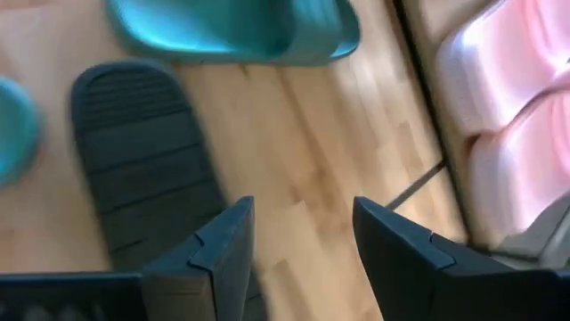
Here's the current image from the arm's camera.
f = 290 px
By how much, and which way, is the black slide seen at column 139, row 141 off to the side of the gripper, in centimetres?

11.3cm left, more or less.

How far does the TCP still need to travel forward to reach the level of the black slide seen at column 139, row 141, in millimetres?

The black slide seen at column 139, row 141 is 100mm ahead.

